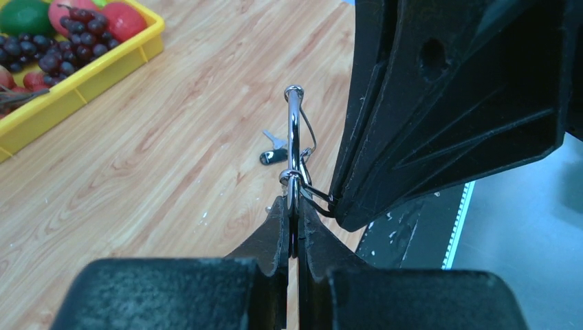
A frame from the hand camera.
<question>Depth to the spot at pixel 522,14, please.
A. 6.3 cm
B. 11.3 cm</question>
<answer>A</answer>
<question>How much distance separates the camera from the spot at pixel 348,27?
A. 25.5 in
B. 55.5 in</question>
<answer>A</answer>
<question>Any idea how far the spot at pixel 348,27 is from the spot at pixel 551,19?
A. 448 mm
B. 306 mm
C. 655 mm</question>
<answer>C</answer>
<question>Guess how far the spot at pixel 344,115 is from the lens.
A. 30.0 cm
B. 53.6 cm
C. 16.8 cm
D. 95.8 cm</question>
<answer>B</answer>
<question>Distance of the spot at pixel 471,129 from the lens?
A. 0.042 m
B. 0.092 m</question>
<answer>B</answer>
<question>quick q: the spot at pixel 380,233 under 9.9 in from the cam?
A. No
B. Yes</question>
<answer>A</answer>
